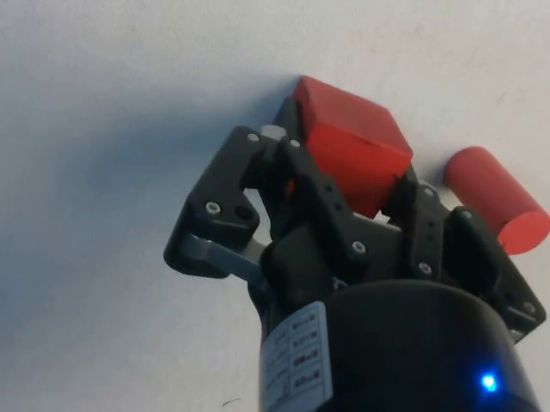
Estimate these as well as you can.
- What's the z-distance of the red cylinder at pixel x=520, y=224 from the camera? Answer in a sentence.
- The distance between the lens and the red cylinder at pixel x=520, y=224 is 25.7 cm.
